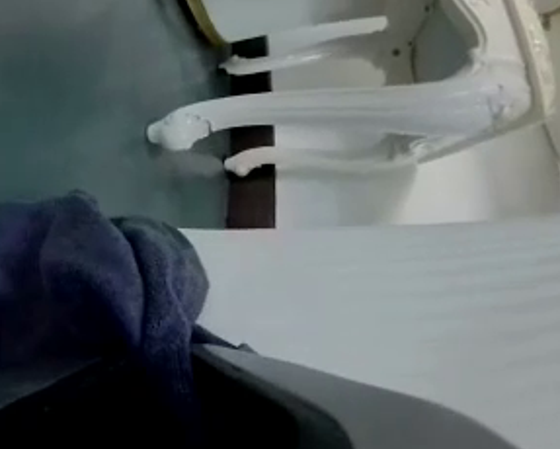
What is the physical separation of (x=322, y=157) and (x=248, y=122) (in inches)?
13.06

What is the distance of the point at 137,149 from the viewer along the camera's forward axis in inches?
10.36

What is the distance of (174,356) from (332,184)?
1.852 feet

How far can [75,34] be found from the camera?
0.546 ft

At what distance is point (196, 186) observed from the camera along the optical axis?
430mm

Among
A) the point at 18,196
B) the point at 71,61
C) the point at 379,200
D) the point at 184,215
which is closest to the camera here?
the point at 18,196

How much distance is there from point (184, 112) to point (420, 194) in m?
0.498

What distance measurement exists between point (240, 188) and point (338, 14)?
38.1cm

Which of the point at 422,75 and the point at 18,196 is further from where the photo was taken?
the point at 422,75

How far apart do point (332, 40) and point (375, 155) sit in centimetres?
24.6

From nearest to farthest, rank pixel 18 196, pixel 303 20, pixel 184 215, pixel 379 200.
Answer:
pixel 18 196
pixel 184 215
pixel 303 20
pixel 379 200

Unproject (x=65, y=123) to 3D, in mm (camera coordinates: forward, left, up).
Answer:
(163, 147, 74)

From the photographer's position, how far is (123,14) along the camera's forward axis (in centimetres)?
23.4

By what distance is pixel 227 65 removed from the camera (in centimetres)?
58.3

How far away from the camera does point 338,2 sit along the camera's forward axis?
44.1cm

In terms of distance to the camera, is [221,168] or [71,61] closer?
[71,61]

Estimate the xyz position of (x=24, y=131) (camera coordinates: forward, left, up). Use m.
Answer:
(0.127, 0.150, 0.058)

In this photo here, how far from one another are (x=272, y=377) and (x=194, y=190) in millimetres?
371

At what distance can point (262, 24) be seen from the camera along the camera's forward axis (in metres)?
0.477

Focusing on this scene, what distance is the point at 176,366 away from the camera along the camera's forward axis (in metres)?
0.087

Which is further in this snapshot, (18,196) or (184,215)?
(184,215)

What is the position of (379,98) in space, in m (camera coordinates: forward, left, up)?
(0.249, -0.088, 0.103)

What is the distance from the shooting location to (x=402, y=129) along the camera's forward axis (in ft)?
0.825
